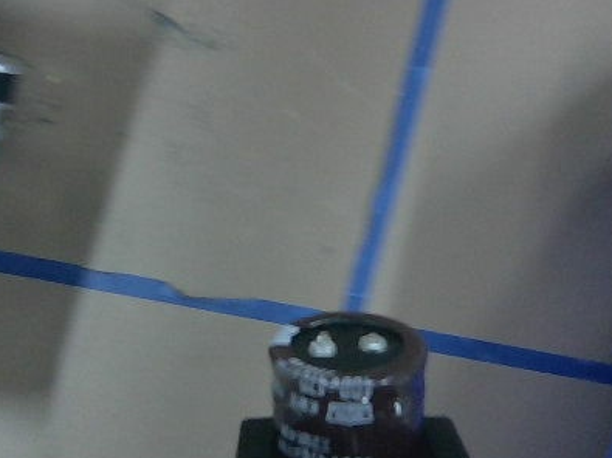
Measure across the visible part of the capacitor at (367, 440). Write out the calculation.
Physical size ≈ 2.7 cm
Edge pixels: (278, 440), (420, 440)
Size in pixels = 420 - 278 = 142 px
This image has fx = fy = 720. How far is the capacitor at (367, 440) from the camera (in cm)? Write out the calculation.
Depth = focal length · physical size / size in pixels = 720 · 2.7 / 142 = 13.7 cm
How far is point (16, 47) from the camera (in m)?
0.291
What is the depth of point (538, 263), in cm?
31.8
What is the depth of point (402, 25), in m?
0.295
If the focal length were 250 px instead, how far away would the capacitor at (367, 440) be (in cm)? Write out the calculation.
Depth = focal length · physical size / size in pixels = 250 · 2.7 / 142 = 4.8 cm
